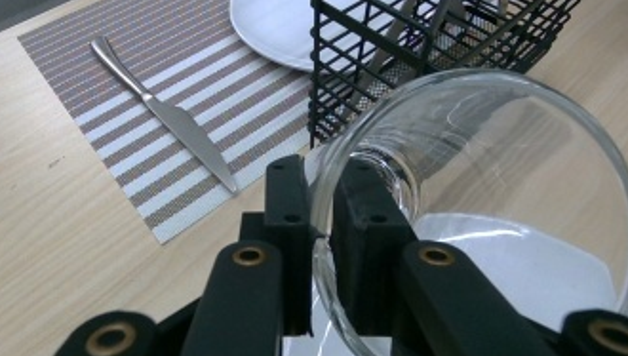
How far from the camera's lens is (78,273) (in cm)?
25.7

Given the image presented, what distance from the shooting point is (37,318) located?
0.790ft

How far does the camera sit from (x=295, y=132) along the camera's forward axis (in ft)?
1.068

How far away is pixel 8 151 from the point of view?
0.311 meters

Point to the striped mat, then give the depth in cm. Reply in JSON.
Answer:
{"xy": [118, 58], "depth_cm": 37.3}

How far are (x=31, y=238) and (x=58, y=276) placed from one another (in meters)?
0.039

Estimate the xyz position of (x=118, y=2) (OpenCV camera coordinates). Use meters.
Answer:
(-0.210, -0.189, 0.423)

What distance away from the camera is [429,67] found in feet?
0.583

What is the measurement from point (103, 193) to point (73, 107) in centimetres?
10.0

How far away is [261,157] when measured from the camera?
1.022 ft

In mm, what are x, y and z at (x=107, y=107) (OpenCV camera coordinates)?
(-176, -60, 337)

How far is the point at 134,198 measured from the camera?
28.9 centimetres

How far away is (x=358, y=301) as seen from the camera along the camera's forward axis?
0.275ft

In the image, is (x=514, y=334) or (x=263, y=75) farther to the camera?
(x=263, y=75)

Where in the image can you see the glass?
(491, 212)

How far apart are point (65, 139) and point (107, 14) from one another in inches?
6.71

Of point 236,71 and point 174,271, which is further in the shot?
point 236,71

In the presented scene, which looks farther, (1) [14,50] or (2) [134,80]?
(1) [14,50]

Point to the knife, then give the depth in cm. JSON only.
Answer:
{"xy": [168, 115], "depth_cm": 32.8}

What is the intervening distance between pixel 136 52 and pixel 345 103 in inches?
8.83
